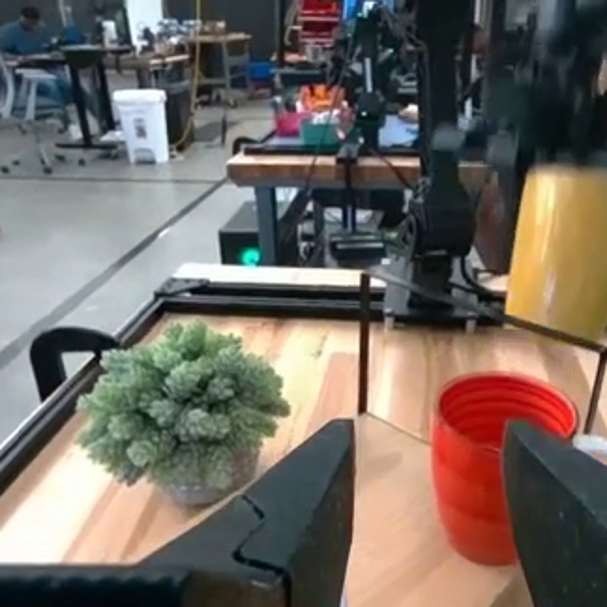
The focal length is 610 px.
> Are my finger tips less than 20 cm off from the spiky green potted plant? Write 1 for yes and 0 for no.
0
